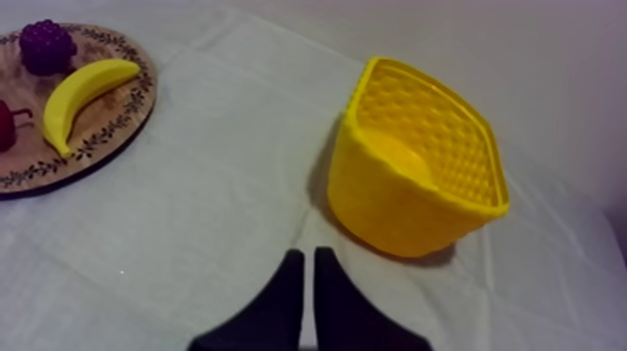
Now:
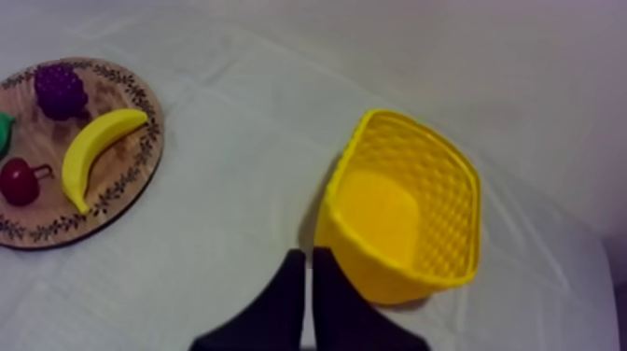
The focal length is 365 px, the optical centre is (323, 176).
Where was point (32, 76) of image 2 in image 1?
[17, 37]
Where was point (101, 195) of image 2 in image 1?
[85, 141]
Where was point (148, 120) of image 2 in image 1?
[140, 74]
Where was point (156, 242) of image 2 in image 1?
[147, 189]
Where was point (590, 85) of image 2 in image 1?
[579, 49]
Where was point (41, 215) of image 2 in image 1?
[16, 160]
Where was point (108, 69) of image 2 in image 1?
[98, 32]
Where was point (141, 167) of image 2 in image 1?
[132, 114]
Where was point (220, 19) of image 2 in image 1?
out of view
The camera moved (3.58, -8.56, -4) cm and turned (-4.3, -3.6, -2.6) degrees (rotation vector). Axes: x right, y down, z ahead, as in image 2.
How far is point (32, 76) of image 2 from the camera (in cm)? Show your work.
Match in image 1: (17, 37)
Lens distortion: too large to triangulate
Depth ≈ 38.6 cm
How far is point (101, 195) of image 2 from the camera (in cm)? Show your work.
Match in image 1: (85, 141)
Lens distortion: too large to triangulate
Depth ≈ 33.9 cm
